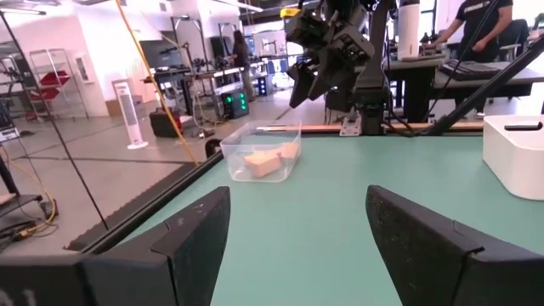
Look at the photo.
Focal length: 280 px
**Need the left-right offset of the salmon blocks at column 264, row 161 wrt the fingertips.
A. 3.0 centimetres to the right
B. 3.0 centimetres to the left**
B

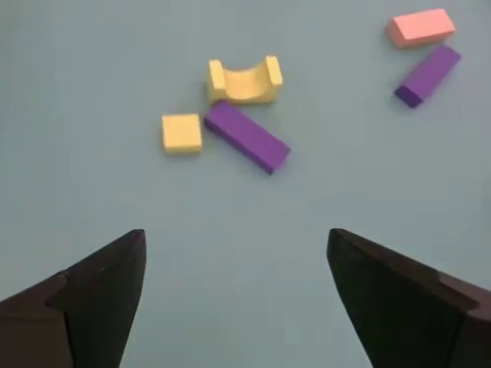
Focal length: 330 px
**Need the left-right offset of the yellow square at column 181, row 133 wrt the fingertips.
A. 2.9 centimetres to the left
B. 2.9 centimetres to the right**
A

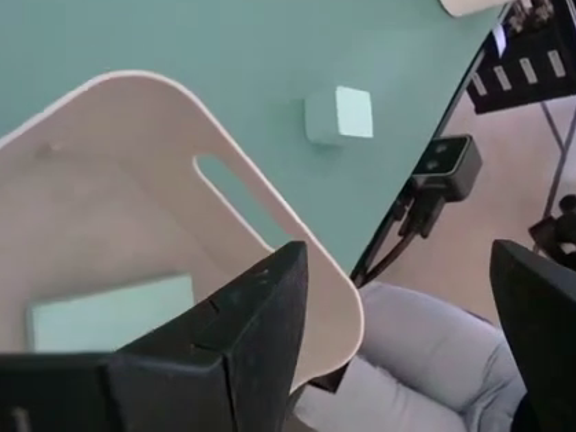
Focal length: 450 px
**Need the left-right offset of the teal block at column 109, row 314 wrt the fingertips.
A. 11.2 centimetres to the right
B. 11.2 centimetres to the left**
B

